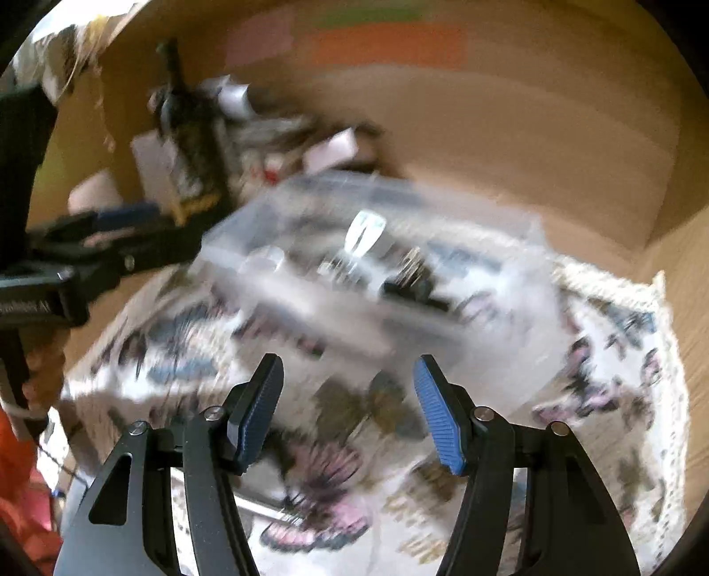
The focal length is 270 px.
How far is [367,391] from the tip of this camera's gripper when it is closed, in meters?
0.059

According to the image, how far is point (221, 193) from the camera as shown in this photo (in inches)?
12.47

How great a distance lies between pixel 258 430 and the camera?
0.075m

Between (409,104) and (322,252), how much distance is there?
0.225 m

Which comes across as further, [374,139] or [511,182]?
[374,139]

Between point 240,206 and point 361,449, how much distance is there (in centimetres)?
34.5

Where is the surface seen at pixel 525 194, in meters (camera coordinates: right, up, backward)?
(0.232, 0.129, -0.285)

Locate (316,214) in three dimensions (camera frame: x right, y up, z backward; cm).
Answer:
(-3.8, 9.8, -32.4)

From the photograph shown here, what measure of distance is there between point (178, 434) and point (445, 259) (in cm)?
27.5

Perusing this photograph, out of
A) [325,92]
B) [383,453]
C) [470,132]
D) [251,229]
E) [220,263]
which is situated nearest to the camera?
[383,453]

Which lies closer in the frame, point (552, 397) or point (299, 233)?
point (552, 397)

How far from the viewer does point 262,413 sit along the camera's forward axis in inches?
3.25

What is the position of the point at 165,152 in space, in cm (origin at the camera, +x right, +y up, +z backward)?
(-22.5, 17.5, -24.8)

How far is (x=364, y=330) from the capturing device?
0.199 metres

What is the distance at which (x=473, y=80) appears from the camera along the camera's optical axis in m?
0.223

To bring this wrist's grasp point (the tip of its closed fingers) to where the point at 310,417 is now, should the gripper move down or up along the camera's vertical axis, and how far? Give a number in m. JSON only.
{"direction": "down", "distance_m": 0.045}

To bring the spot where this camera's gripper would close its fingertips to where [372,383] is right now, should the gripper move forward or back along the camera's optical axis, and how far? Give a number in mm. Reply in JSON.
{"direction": "forward", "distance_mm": 54}

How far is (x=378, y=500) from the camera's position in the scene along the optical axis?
0.125m

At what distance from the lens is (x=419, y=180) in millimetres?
350

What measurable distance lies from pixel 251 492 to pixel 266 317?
0.144m

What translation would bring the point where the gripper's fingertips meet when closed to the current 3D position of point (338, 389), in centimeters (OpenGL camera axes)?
(-0.8, -3.0, -5.2)

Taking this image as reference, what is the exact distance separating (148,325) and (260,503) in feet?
0.667

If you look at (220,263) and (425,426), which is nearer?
(425,426)

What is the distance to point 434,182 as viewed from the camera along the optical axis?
34.1cm

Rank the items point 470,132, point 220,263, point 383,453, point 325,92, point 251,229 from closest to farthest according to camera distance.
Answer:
point 383,453 → point 220,263 → point 251,229 → point 470,132 → point 325,92

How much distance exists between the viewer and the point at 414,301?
0.727 feet

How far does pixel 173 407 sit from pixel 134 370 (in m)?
0.066
